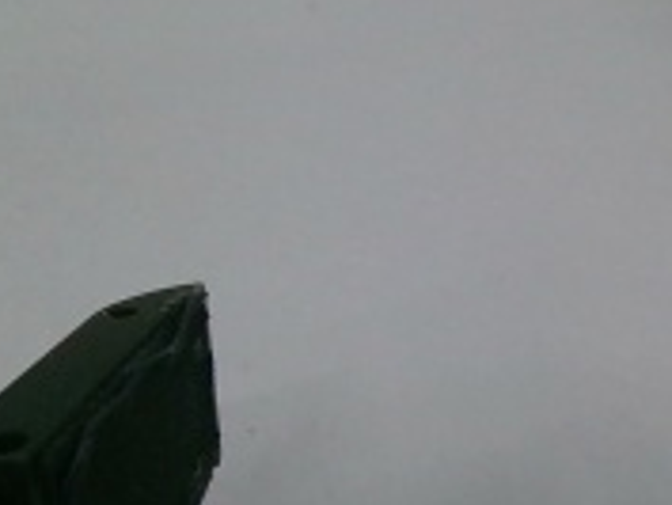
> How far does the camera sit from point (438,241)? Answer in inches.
Roughly 7.1 in.
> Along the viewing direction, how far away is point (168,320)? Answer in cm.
Close to 9.4 cm.
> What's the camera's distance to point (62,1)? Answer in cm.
Somewhere near 23.5 cm.
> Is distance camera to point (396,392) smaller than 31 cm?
Yes
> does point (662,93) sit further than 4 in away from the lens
Yes
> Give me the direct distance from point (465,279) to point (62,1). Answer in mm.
I'd say 134 mm.
